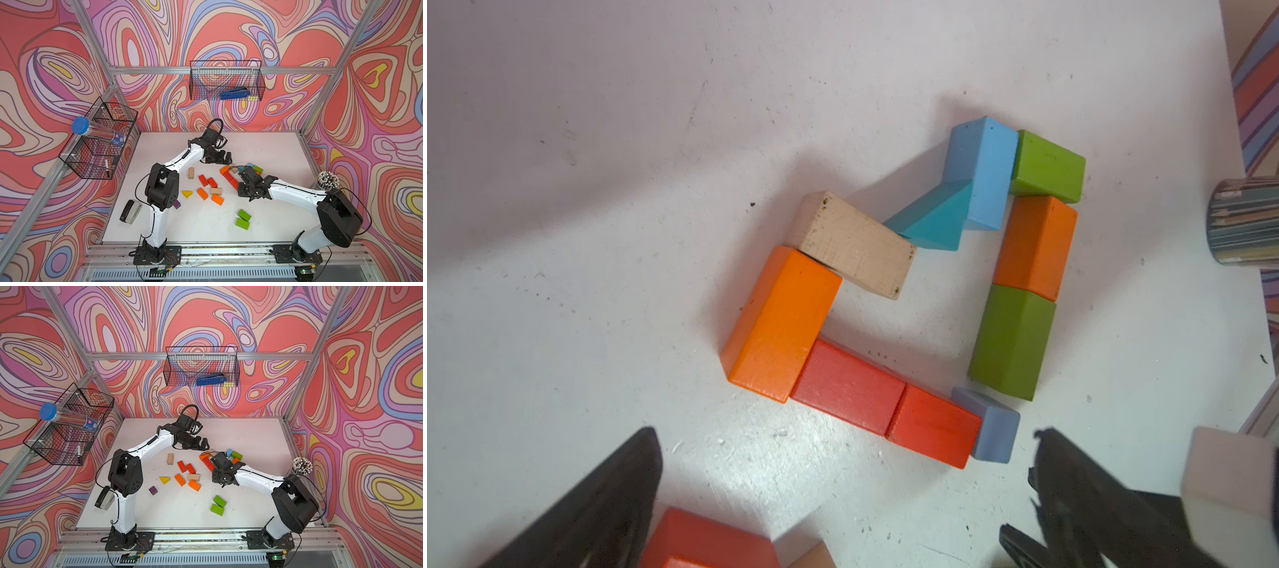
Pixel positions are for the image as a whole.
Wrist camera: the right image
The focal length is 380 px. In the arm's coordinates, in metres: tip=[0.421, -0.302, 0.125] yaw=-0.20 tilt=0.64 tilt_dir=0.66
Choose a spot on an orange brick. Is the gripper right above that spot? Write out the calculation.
Orange brick: pixel (1036, 247)
Going straight down, the gripper lands at: (765, 360)
Gap right in the picture: about 0.172 m
Gap up in the picture: about 0.043 m
Picture right, in the arm's axes = (cos(yaw), sin(yaw)) = (cos(-0.20), sin(-0.20)) = (0.980, -0.199)
Picture up, in the arm's axes = (-sin(yaw), cos(yaw)) = (0.199, 0.980)
Move = gap right * picture right + gap up * picture up = 0.172 * (0.980, -0.199) + 0.043 * (0.199, 0.980) = (0.177, 0.008) m
New position = tip + move = (0.421, -0.302) + (0.177, 0.008) = (0.598, -0.294) m
Length of the move = sqrt(0.177^2 + 0.008^2) = 0.177 m
Lined up (within 0.02 m)? 0.177 >= 0.02, so no
